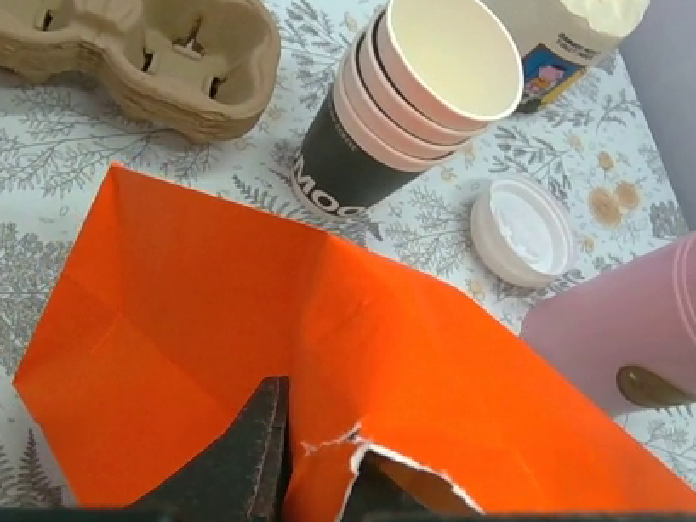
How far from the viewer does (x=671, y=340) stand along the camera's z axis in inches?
16.51

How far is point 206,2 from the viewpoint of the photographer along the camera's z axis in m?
0.432

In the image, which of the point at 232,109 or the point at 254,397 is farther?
the point at 232,109

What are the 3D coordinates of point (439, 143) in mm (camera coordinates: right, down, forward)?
(51, -65, 384)

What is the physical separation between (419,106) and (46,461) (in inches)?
10.74

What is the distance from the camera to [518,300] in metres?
0.546

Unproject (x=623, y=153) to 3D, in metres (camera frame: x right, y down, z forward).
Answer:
(0.271, -0.104, 0.689)

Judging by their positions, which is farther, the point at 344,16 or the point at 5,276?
the point at 344,16

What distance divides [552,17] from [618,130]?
209 mm

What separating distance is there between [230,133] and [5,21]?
13.6cm

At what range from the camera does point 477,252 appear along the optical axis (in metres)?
0.544

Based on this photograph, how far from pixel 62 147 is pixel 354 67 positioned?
188 millimetres

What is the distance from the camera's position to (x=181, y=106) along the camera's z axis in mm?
388

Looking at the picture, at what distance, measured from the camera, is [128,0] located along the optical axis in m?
0.397

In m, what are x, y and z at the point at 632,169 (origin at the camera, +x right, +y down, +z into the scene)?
(0.278, -0.089, 0.685)

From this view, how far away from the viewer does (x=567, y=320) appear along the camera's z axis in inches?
19.45

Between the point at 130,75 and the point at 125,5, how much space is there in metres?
0.048

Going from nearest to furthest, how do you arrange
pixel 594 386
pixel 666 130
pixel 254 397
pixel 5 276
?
pixel 254 397
pixel 5 276
pixel 594 386
pixel 666 130

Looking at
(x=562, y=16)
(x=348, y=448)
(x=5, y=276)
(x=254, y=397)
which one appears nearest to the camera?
(x=348, y=448)

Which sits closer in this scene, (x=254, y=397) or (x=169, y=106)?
(x=254, y=397)

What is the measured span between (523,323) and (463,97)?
230 millimetres

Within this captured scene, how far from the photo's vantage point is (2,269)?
365 mm

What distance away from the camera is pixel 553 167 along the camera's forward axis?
630mm
